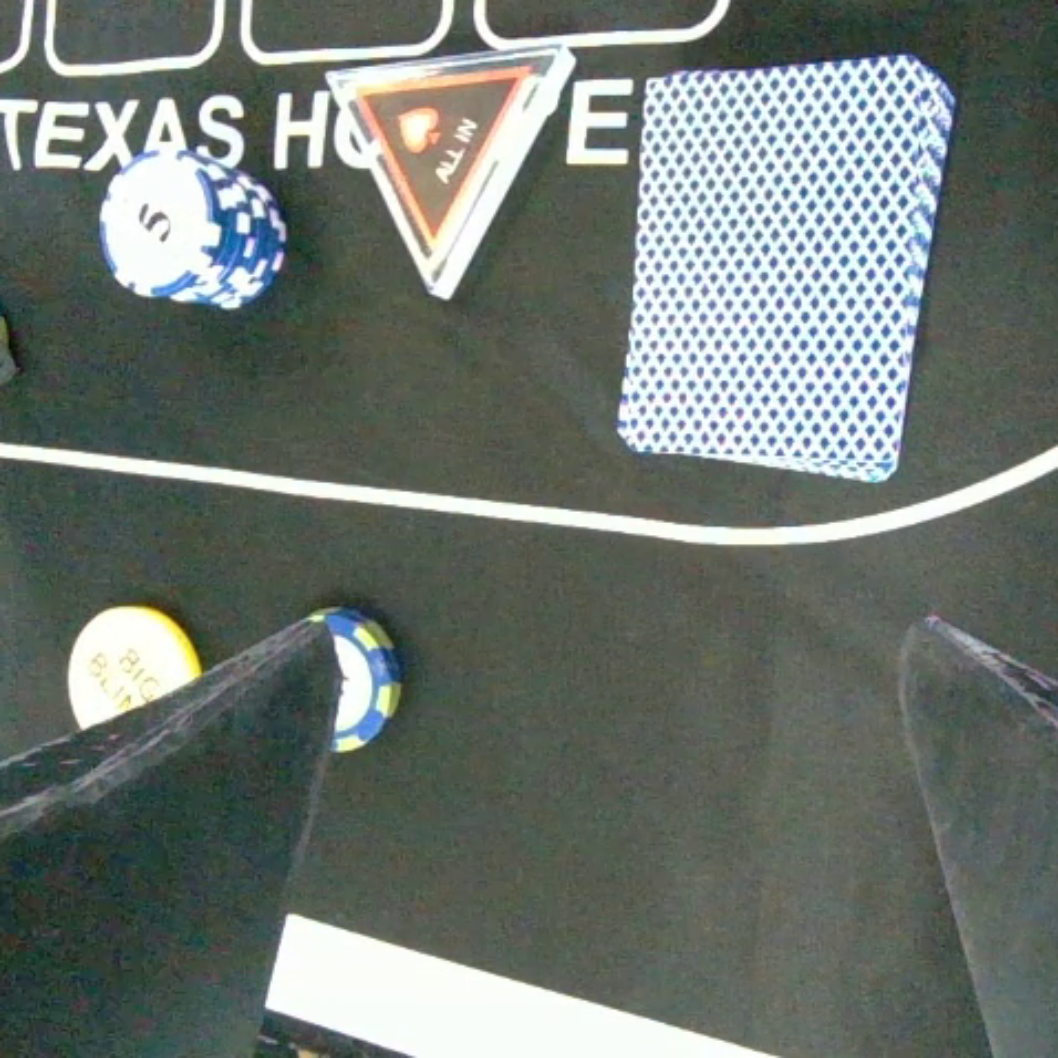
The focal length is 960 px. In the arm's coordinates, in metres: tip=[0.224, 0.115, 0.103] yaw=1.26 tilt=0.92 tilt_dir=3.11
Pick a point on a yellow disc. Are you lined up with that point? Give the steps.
Yellow disc: at (131, 658)
Where the gripper would land, going straight down: (753, 594)
Gap right in the image ≈ -0.198 m
Gap up in the image ≈ -0.023 m
Image right, in the arm's axes = (cos(yaw), sin(yaw)) = (cos(1.26), sin(1.26)) = (0.306, 0.952)
Image up, in the arm's axes = (-sin(yaw), cos(yaw)) = (-0.952, 0.306)
Move = gap right · image right + gap up · image up = -0.198 · (0.306, 0.952) + (-0.023) · (-0.952, 0.306) = (-0.039, -0.196) m
New position = tip + move = (0.224, 0.115) + (-0.039, -0.196) = (0.185, -0.081) m
Distance to move = √((-0.039)² + (-0.196)²) = 0.200 m
Lined up (within 0.02 m)? 0.200 ≥ 0.02, so no
